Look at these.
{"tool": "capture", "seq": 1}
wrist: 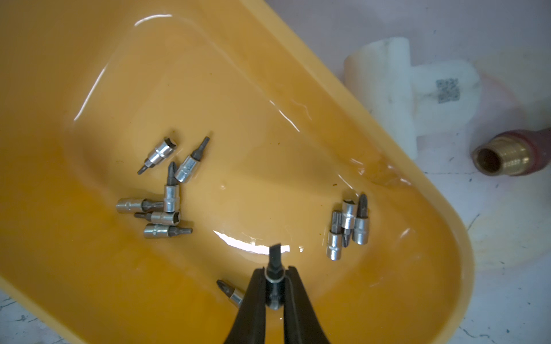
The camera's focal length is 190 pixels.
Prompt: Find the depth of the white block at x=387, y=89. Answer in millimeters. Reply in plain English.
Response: The white block at x=387, y=89 has a depth from the camera of 99 mm.

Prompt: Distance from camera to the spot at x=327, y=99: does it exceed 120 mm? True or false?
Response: False.

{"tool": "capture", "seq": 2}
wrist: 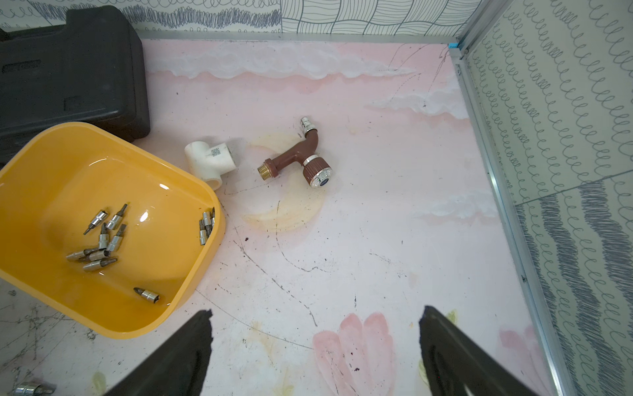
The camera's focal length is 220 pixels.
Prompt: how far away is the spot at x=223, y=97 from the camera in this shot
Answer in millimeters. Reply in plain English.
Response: Looking through the camera, the spot at x=223, y=97 is about 370 mm away.

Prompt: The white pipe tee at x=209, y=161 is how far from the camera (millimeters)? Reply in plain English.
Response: The white pipe tee at x=209, y=161 appears at a camera distance of 298 mm.

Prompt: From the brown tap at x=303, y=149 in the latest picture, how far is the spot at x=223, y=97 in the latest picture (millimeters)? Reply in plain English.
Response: The distance separating the brown tap at x=303, y=149 in the latest picture and the spot at x=223, y=97 in the latest picture is roughly 166 mm.

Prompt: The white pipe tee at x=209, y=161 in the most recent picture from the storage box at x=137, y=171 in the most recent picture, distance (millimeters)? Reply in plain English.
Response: Going straight from the white pipe tee at x=209, y=161 in the most recent picture to the storage box at x=137, y=171 in the most recent picture covers 116 mm.

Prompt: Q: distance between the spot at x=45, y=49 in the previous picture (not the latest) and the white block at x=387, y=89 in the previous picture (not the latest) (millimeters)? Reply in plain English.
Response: The vector from the spot at x=45, y=49 in the previous picture (not the latest) to the white block at x=387, y=89 in the previous picture (not the latest) has a length of 182 mm.

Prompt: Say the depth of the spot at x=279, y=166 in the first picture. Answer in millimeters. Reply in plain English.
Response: The distance between the lens and the spot at x=279, y=166 in the first picture is 140 mm.

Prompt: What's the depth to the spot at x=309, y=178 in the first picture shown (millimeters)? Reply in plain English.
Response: The estimated depth of the spot at x=309, y=178 in the first picture shown from the camera is 140 mm.

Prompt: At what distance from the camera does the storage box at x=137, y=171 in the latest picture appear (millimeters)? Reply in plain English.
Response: The z-distance from the camera to the storage box at x=137, y=171 in the latest picture is 318 mm.

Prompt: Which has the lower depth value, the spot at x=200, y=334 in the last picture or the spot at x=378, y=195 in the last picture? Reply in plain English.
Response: Comparing the spot at x=200, y=334 in the last picture and the spot at x=378, y=195 in the last picture, the smaller distance from the camera belongs to the spot at x=200, y=334 in the last picture.

